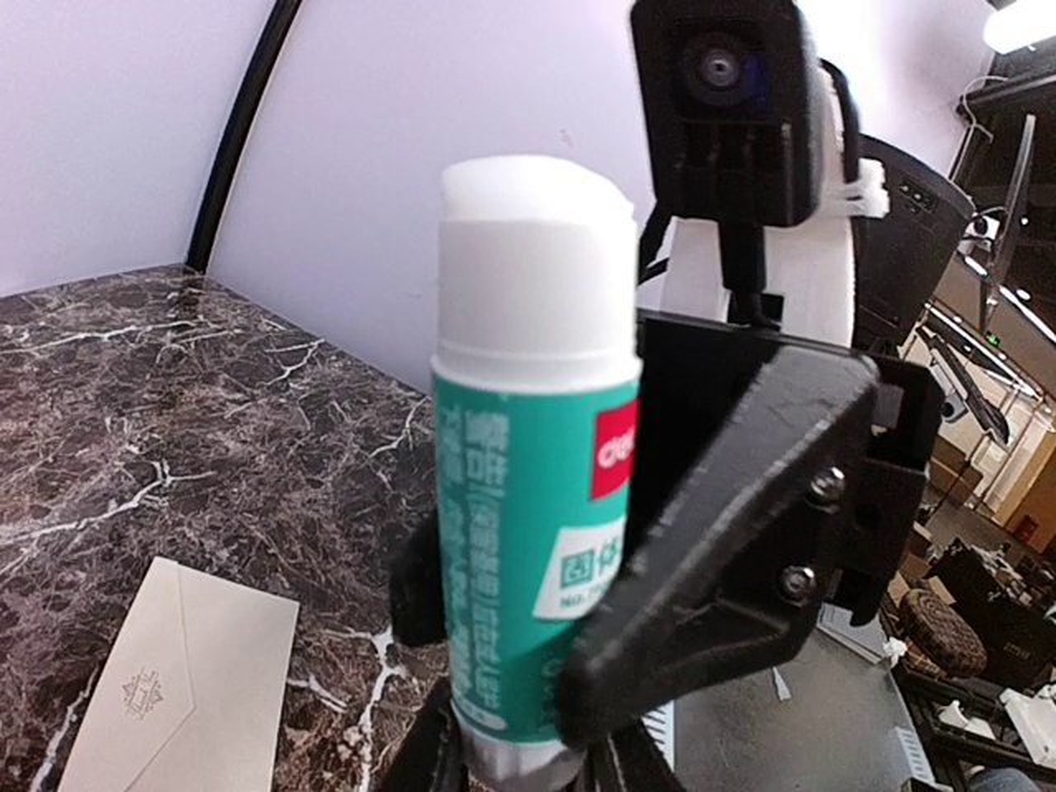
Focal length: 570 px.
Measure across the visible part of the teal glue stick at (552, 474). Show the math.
Physical size ≈ 2.1 cm
Opposite edges: (438, 474), (629, 474)
Size in the image = 629 − 438 = 191 px
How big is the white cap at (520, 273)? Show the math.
Physical size ≈ 2.0 cm
Opposite edges: (441, 273), (636, 273)
Size in the image = 636 − 441 = 195 px
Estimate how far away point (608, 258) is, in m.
0.053
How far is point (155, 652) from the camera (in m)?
0.267
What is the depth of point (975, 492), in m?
3.858
